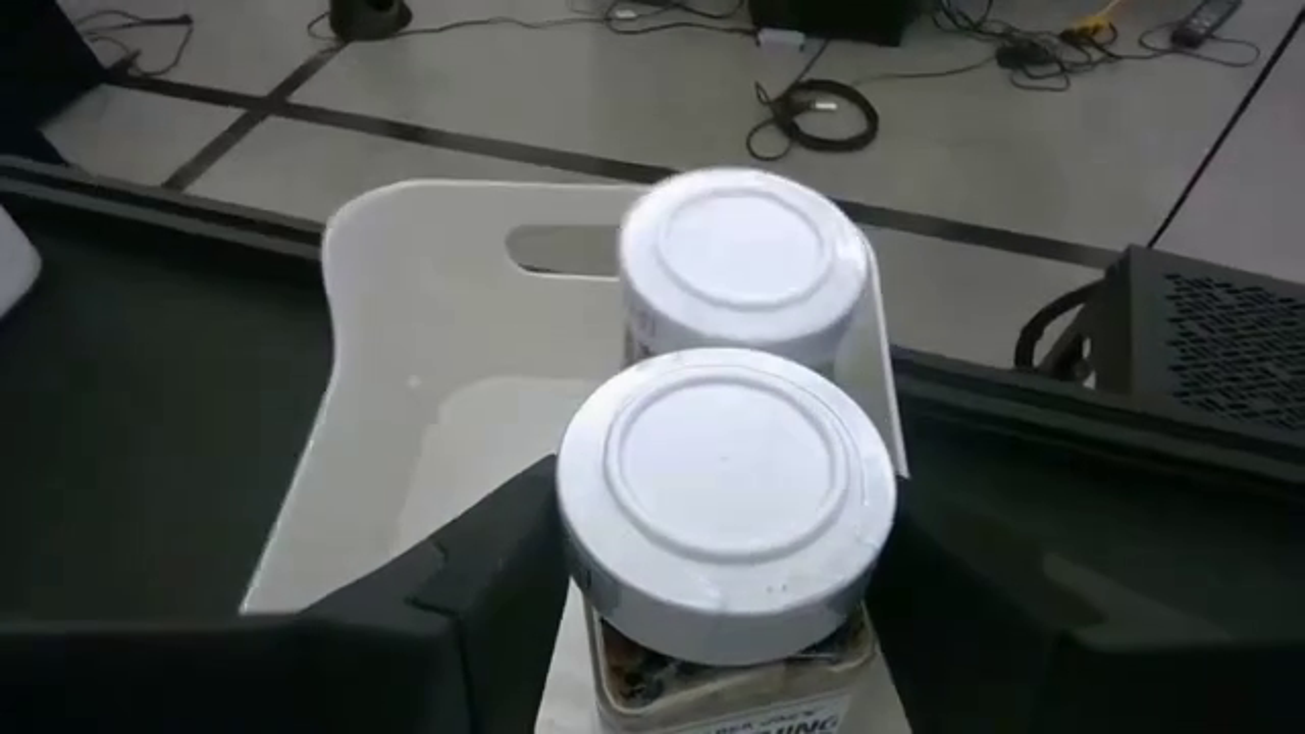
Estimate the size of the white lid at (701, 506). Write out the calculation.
Physical span ≈ 4.4 cm
Opposite edges: (561, 506), (894, 506)
Span in the image = 894 - 561 = 333 px
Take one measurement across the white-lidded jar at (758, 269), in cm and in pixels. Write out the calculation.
Physical span ≈ 4.5 cm
Opposite edges: (620, 261), (864, 276)
Span in the image = √((864 - 620)² + (276 - 261)²) = 244 px
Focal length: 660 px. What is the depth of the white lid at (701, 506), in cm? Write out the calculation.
Depth = focal length × physical span / span in the image = 660 × 4.4 / 333 = 8.7 cm
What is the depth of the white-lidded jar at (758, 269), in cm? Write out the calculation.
Depth = focal length × physical span / span in the image = 660 × 4.5 / 244 = 12.2 cm
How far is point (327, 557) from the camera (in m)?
0.17
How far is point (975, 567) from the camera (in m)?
0.07
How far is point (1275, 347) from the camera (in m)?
0.59
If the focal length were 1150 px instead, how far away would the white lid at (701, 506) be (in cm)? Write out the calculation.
Depth = focal length × physical span / span in the image = 1150 × 4.4 / 333 = 15.2 cm
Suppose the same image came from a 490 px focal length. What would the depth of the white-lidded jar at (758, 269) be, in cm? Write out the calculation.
Depth = focal length × physical span / span in the image = 490 × 4.5 / 244 = 9.0 cm
